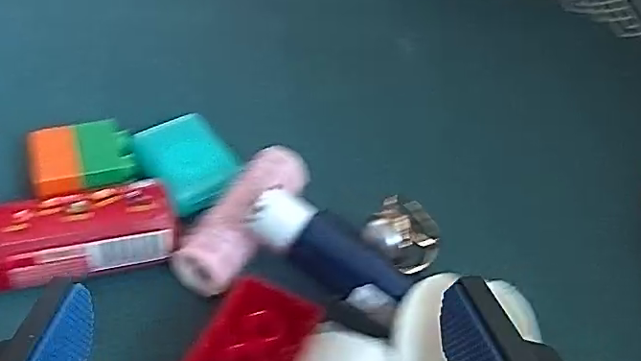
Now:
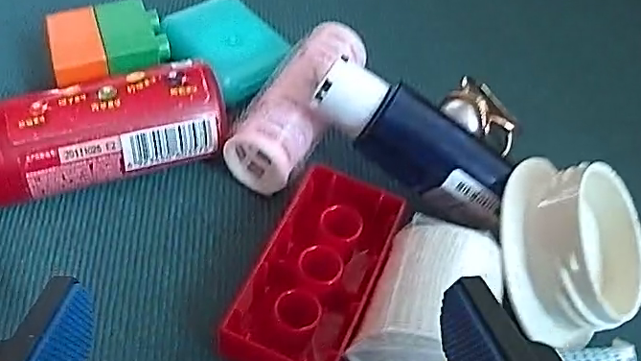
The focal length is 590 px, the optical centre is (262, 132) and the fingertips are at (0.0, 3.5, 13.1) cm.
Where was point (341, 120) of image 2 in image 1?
[271, 240]
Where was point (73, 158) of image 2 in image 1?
[48, 259]
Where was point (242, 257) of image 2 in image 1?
[181, 347]
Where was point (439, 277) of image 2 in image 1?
out of view
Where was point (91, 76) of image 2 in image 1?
[67, 189]
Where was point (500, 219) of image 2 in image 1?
[396, 329]
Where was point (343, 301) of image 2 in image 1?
out of view
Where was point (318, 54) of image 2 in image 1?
[258, 179]
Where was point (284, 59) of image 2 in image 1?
[231, 179]
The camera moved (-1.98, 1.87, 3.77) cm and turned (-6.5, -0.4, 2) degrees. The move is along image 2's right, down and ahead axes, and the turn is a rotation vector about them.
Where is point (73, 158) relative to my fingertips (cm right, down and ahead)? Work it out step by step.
In image 1: (48, 259)
Lens distortion: too large to triangulate
Depth by eye ≈ 18.1 cm
Right of the camera ≈ -6.0 cm
Down from the camera ≈ 0.9 cm
Offset = (right, down, depth) - fingertips = (-6.0, 0.9, 18.1) - (0.0, 3.5, 13.1) = (-6.0, -2.6, 5.0) cm
Would closing now pinch that exact spot? no
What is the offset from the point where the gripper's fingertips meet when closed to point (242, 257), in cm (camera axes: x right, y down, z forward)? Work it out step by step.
In image 1: (181, 347)
Lens distortion: too large to triangulate
Depth by eye ≈ 18.8 cm
Right of the camera = (x - centre x) × depth / focal length = (242 - 262) × 18.8 / 590 = -0.6 cm
Down from the camera = (y - centre y) × depth / focal length = (257 - 132) × 18.8 / 590 = 4.0 cm
Offset = (right, down, depth) - fingertips = (-0.6, 4.0, 18.8) - (0.0, 3.5, 13.1) = (-0.6, 0.5, 5.7) cm
Would closing now pinch that exact spot? no
